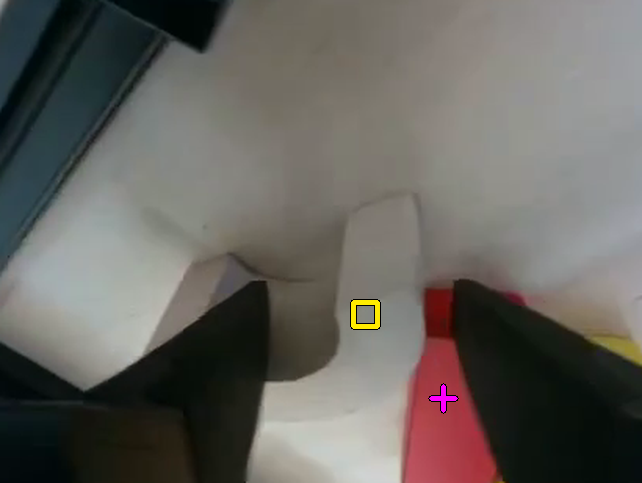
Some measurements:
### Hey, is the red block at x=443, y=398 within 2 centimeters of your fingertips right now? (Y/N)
N

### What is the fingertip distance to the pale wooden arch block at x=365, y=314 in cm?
2.3 centimeters

